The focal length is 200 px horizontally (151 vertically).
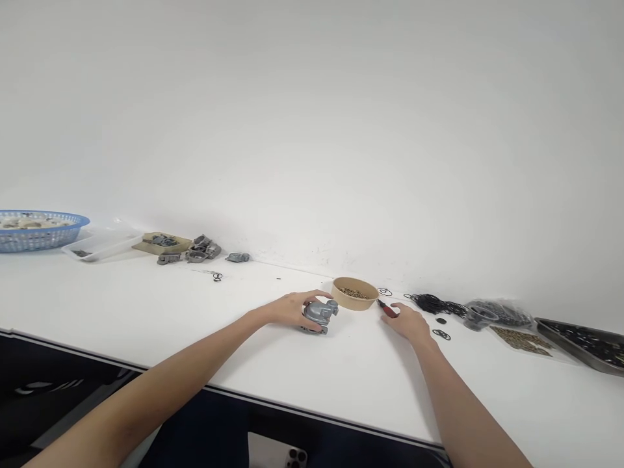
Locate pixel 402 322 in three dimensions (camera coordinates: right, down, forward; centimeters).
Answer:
(21.4, 27.6, 48.1)

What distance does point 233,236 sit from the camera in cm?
83.0

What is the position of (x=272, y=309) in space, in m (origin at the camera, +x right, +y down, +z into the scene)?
(-0.078, 0.197, 0.395)

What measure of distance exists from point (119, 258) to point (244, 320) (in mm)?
551

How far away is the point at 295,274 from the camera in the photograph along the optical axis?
739 millimetres

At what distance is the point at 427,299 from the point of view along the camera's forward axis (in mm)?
667

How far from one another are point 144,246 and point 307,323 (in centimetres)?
65.6

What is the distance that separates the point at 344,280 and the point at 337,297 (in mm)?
117

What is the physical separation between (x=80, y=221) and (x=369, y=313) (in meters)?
1.008

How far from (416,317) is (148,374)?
524mm

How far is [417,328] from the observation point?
448mm

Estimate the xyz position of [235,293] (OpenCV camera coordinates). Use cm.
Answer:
(-21.7, 22.4, 56.5)

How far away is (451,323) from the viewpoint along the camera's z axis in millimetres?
621

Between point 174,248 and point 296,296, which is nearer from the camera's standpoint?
point 296,296

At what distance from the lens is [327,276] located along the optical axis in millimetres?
766

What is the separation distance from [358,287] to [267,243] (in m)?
0.399

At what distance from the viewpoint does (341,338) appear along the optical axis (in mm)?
453

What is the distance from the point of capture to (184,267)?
635mm

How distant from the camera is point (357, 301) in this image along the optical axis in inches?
23.66
